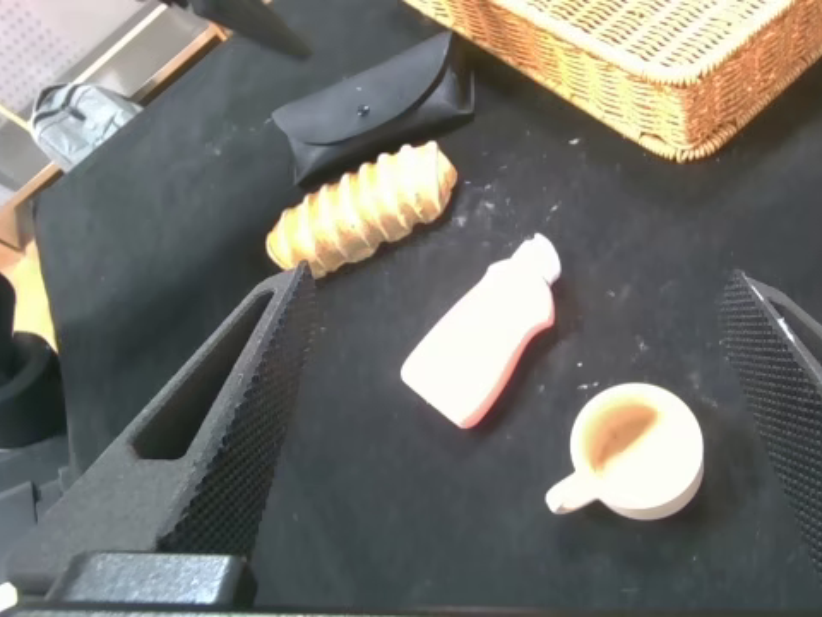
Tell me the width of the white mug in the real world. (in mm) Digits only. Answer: 56
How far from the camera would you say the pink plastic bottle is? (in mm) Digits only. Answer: 304
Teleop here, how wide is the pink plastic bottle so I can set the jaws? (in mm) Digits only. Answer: 46
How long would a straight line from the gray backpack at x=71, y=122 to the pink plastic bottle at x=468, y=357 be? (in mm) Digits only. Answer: 1914
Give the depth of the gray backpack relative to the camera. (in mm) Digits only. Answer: 1657
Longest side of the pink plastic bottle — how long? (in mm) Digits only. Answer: 114
